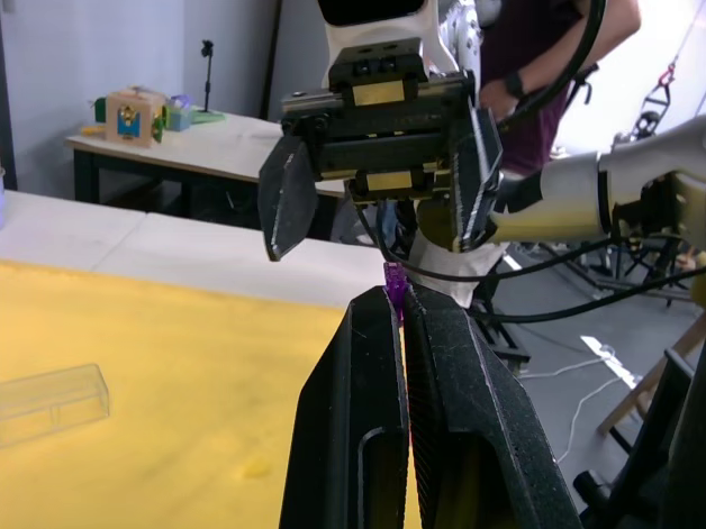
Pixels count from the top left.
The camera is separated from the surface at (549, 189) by 0.321 metres.
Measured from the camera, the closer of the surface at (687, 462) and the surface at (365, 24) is the surface at (365, 24).
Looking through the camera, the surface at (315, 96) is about 0.174 metres away.
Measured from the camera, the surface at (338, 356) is 0.070 metres away.
